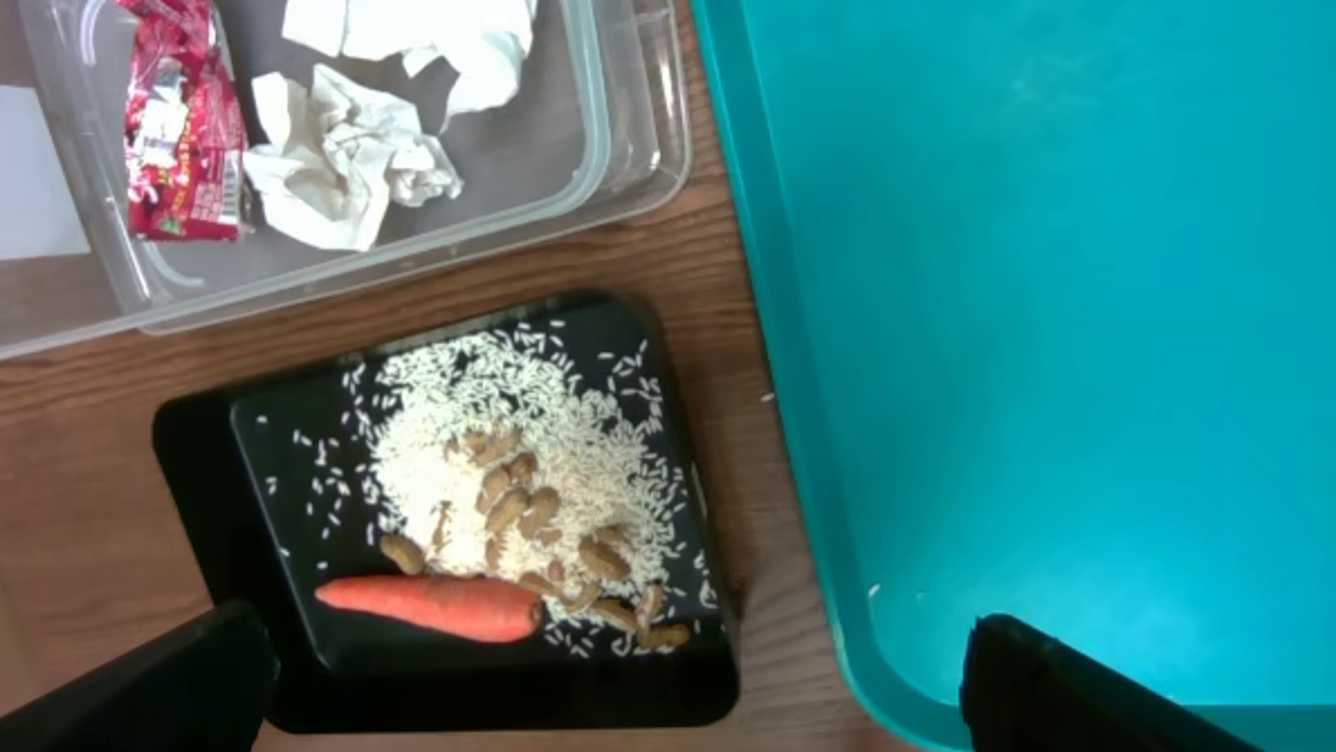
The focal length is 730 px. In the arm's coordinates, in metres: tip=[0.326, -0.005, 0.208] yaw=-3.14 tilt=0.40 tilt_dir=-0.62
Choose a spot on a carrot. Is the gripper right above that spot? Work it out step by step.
Carrot: pixel (486, 609)
Spot straight below the gripper: (786, 360)
Gap right in the picture ≈ -0.131 m
Gap up in the picture ≈ -0.129 m
Picture right, in the arm's axes = (cos(yaw), sin(yaw)) = (cos(-3.14), sin(-3.14)) = (-1.000, -0.002)
Picture up, in the arm's axes = (-sin(yaw), cos(yaw)) = (0.002, -1.000)
Move = gap right · picture right + gap up · picture up = -0.131 · (-1.000, -0.002) + (-0.129) · (0.002, -1.000) = (0.131, 0.129) m
Goal = tip + move = (0.326, -0.005) + (0.131, 0.129) = (0.457, 0.124) m
Distance to move = √(0.131² + 0.129²) = 0.184 m
Lined up (within 0.02 m)? 0.184 ≥ 0.02, so no
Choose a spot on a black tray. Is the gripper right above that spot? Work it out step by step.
Black tray: pixel (380, 674)
Spot straight below the gripper: (786, 360)
Gap right in the picture ≈ -0.210 m
Gap up in the picture ≈ -0.195 m
Picture right, in the arm's axes = (cos(yaw), sin(yaw)) = (cos(-3.14), sin(-3.14)) = (-1.000, -0.002)
Picture up, in the arm's axes = (-sin(yaw), cos(yaw)) = (0.002, -1.000)
Move = gap right · picture right + gap up · picture up = -0.210 · (-1.000, -0.002) + (-0.195) · (0.002, -1.000) = (0.210, 0.195) m
Goal = tip + move = (0.326, -0.005) + (0.210, 0.195) = (0.536, 0.190) m
Distance to move = √(0.210² + 0.195²) = 0.287 m
Lined up (within 0.02 m)? 0.287 ≥ 0.02, so no
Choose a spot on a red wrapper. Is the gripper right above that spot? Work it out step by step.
Red wrapper: pixel (185, 142)
Spot straight below the gripper: (786, 360)
Gap right in the picture ≈ -0.272 m
Gap up in the picture ≈ 0.085 m
Picture right, in the arm's axes = (cos(yaw), sin(yaw)) = (cos(-3.14), sin(-3.14)) = (-1.000, -0.002)
Picture up, in the arm's axes = (-sin(yaw), cos(yaw)) = (0.002, -1.000)
Move = gap right · picture right + gap up · picture up = -0.272 · (-1.000, -0.002) + 0.085 · (0.002, -1.000) = (0.272, -0.084) m
Goal = tip + move = (0.326, -0.005) + (0.272, -0.084) = (0.598, -0.089) m
Distance to move = √(0.272² + (-0.084)²) = 0.285 m
Lined up (within 0.02 m)? 0.285 ≥ 0.02, so no
